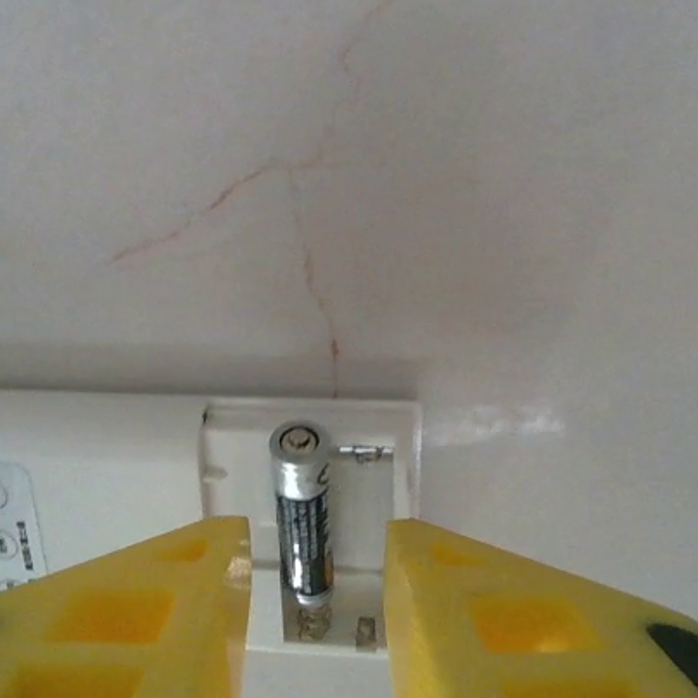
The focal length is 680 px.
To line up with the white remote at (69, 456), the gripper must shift left.
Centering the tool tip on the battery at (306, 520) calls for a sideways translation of 2 millimetres to the left.
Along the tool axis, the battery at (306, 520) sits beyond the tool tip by 21 millimetres.
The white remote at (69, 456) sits 122 millimetres from the camera.
